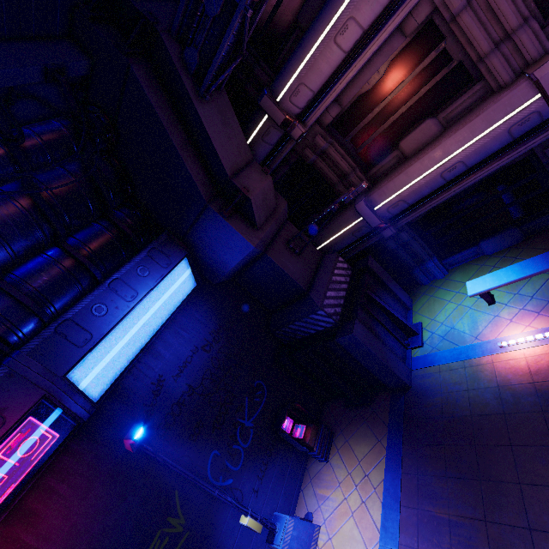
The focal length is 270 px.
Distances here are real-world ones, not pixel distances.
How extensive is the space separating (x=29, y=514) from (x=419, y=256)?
13208 millimetres

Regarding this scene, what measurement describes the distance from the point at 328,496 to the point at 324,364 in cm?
376

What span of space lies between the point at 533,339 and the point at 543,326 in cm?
45

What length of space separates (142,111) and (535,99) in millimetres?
9287

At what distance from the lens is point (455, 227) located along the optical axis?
1014 cm

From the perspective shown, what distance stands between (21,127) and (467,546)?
1233cm

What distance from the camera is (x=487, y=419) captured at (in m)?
6.51

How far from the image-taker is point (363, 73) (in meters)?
8.17

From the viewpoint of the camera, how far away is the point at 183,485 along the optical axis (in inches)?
285

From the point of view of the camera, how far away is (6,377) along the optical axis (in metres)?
5.36

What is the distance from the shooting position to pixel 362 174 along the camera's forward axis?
9719 mm

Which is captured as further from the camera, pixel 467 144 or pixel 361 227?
pixel 361 227

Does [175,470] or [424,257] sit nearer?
[175,470]

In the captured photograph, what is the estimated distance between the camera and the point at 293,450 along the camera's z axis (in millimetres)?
9555

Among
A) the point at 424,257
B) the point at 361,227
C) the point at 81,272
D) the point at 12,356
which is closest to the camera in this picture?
the point at 12,356

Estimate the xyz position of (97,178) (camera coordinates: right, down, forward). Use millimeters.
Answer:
(-4621, -2495, 7160)

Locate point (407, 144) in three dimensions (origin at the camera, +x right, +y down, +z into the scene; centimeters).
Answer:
(421, -412, 871)

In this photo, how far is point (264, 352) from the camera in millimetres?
10562

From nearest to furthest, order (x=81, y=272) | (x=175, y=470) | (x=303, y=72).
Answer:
(x=175, y=470) → (x=81, y=272) → (x=303, y=72)

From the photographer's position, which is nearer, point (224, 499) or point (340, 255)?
point (224, 499)

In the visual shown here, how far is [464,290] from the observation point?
9.69 meters

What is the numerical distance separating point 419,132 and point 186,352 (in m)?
9.97

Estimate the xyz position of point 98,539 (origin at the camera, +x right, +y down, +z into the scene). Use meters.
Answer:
(-3.82, 5.75, 5.94)
